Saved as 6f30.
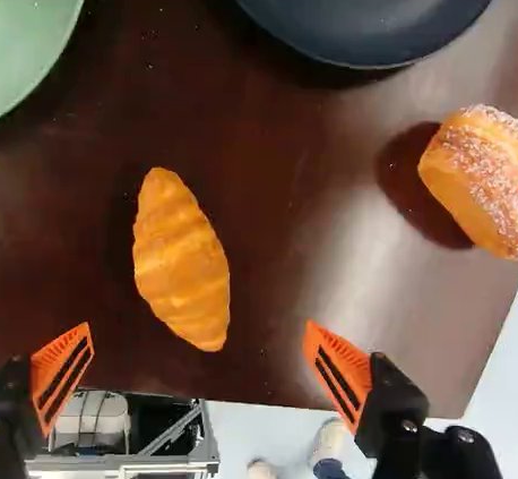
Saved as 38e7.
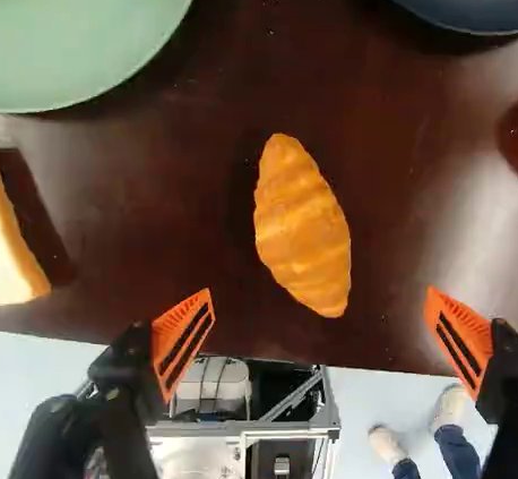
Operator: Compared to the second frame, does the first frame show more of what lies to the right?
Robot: yes
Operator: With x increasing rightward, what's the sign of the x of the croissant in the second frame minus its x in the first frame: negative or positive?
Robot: positive
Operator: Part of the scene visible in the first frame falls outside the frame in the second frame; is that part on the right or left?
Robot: right
